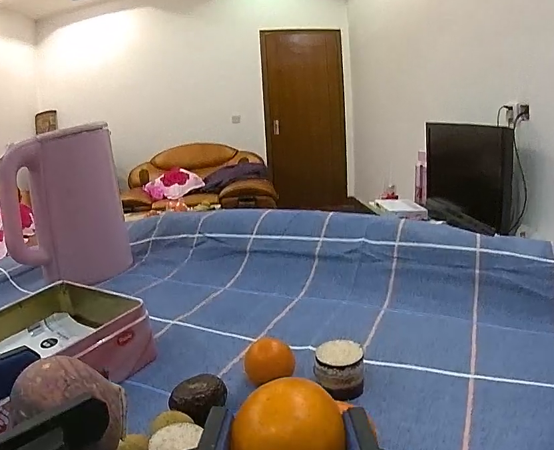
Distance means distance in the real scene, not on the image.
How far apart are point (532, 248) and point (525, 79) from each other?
1.452 meters

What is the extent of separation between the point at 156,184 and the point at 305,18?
250.2cm

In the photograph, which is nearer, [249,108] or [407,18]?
[407,18]

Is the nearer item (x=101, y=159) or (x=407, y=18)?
(x=101, y=159)

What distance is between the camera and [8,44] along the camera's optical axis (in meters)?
3.430

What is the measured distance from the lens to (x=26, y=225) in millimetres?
2830

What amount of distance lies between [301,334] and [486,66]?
75.77 inches

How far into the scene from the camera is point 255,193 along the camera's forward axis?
3524mm

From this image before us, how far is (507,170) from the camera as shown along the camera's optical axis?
1.439m

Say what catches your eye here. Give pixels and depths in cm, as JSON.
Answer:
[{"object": "purple fruit", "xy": [54, 381], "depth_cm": 12.6}, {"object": "cloth", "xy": [513, 388], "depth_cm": 23.9}, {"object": "jar", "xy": [339, 368], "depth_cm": 24.7}, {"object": "dark oval fruit", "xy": [200, 395], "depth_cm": 23.1}, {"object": "tin box", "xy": [120, 335], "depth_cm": 28.6}, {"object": "kettle", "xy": [66, 202], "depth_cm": 49.1}]

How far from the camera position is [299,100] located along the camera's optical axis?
4.416 metres

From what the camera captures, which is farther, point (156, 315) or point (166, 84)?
point (166, 84)

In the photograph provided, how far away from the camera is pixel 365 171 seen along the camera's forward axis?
414.6 cm

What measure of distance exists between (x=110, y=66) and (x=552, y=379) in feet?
15.843

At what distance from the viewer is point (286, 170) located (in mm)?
4547

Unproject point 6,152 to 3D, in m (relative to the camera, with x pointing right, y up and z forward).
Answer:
(-0.333, 0.108, 0.426)

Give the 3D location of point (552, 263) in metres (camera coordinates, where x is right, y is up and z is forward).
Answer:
(0.283, -0.025, 0.353)

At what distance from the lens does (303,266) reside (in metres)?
0.461
